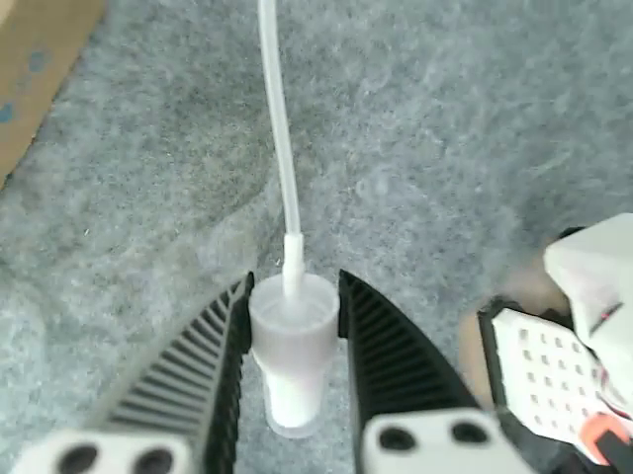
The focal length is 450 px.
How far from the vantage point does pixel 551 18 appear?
22.3 cm

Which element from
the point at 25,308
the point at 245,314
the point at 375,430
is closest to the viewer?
the point at 375,430

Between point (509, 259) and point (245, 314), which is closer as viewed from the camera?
point (245, 314)

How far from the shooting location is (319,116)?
21.3cm

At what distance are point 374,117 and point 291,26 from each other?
58mm

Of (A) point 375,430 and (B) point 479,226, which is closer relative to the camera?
(A) point 375,430

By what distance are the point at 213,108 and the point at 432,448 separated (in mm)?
180

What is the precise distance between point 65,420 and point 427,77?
0.774 feet

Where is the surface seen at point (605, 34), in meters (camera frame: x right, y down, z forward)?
(0.147, -0.105, 0.226)

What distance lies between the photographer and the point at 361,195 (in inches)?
8.50

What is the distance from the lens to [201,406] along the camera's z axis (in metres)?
0.087

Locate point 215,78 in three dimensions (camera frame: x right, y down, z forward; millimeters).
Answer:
(-47, -76, 209)

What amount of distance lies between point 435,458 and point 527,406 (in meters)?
0.170

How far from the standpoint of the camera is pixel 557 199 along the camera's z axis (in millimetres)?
226

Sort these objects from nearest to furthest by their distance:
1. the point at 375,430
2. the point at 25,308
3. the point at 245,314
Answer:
the point at 375,430 → the point at 245,314 → the point at 25,308

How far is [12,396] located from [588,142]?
30.4 centimetres

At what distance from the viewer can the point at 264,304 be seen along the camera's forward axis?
0.395ft

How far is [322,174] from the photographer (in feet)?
0.702

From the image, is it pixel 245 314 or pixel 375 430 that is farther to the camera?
pixel 245 314

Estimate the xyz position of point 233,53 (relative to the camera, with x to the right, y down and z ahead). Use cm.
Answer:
(-3.8, -8.7, 21.0)

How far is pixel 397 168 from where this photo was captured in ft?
0.714

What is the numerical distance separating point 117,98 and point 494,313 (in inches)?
8.13

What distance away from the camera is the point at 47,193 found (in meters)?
0.205
